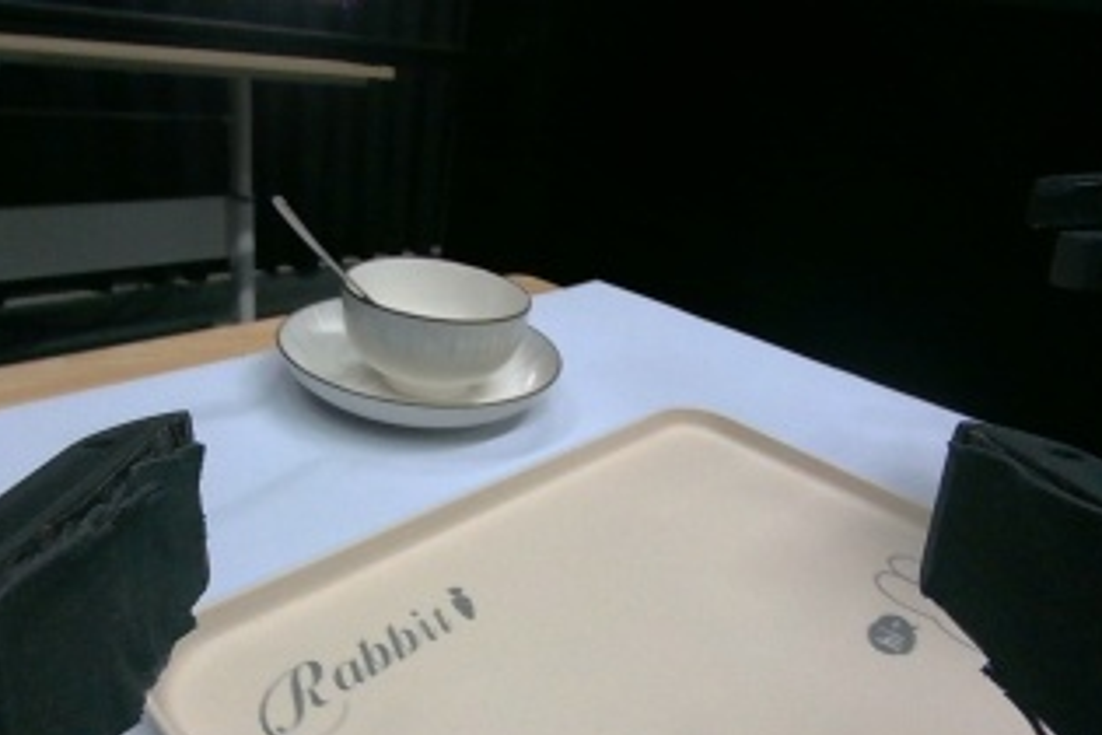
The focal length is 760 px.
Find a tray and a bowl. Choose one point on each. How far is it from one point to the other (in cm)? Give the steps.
Tray: pixel (634, 652), depth ≈ 30.6 cm
Bowl: pixel (439, 323), depth ≈ 41.7 cm
Offset in the image plane ≈ 17.1 cm
Depth offset = 41.7 − 30.6 = 11.1 cm
Distance = √(offset in the image plane² + depth offset²) = √(17.1² + 11.1²) = 20.4 cm
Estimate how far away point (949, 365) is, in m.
1.135
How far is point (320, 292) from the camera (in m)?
2.490
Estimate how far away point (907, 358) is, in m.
1.178
